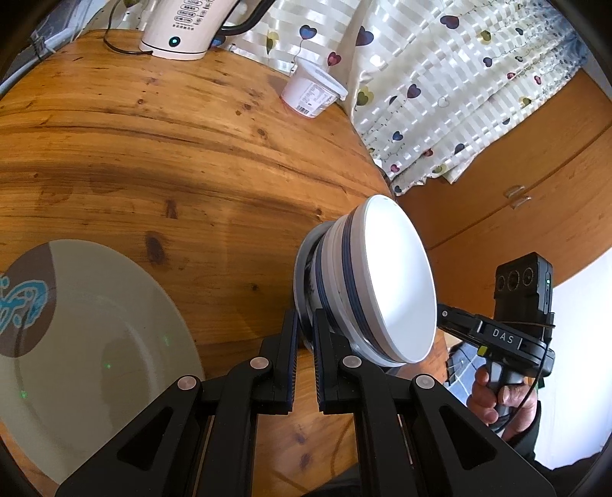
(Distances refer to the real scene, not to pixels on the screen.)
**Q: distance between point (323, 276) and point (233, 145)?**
That's roughly 208 mm.

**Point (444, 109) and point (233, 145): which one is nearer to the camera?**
Point (233, 145) is the nearer one.

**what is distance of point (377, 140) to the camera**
It's roughly 877 mm from the lens.

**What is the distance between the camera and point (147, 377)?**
Depth: 94 mm.

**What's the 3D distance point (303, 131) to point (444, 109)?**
Roughly 724 mm.

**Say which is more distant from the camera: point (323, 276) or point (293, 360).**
Point (323, 276) is further.

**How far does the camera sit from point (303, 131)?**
368 mm from the camera.

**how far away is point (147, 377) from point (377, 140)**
Estimated: 1039 mm.

